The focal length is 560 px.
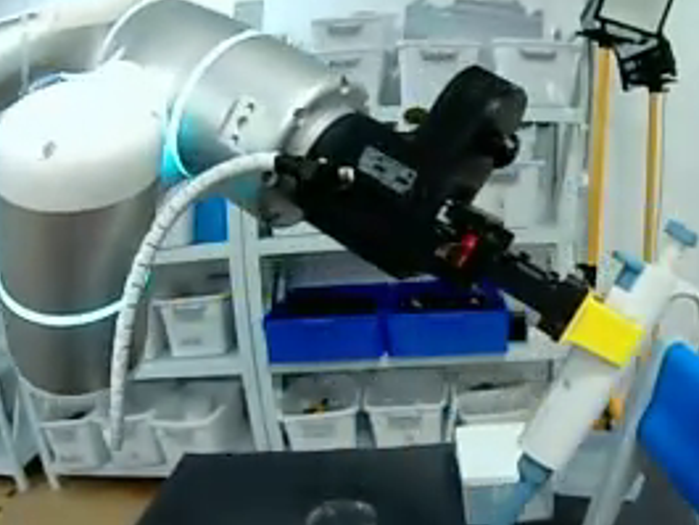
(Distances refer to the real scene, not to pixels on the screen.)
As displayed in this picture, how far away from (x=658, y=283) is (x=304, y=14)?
2.407 meters

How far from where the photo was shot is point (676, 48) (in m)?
2.102

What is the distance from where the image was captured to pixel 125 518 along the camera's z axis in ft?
6.436

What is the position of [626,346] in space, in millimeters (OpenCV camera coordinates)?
(118, 35, 216)

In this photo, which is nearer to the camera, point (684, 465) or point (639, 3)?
point (684, 465)

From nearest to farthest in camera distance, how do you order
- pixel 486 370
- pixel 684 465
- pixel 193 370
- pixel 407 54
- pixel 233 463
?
pixel 684 465 → pixel 233 463 → pixel 407 54 → pixel 193 370 → pixel 486 370

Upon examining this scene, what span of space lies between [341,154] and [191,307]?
188.0 centimetres

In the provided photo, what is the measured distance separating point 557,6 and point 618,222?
102.7 centimetres

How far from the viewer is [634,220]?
2.196 metres

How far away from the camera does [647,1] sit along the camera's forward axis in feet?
4.815

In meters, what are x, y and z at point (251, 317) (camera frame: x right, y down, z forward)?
(-0.353, 0.182, 1.972)

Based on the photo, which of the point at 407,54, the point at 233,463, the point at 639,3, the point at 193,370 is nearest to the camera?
the point at 233,463

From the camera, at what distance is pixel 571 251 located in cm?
219.7

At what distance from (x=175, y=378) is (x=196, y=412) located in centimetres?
37.4

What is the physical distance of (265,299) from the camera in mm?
2036

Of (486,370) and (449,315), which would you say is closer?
(449,315)

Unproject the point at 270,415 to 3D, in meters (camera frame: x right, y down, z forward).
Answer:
(-0.314, 0.543, 2.022)

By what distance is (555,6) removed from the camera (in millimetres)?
2175

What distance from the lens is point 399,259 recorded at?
272mm

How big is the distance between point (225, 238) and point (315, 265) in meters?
0.581

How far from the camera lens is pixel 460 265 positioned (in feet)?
0.821

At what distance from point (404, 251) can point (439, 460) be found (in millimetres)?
528
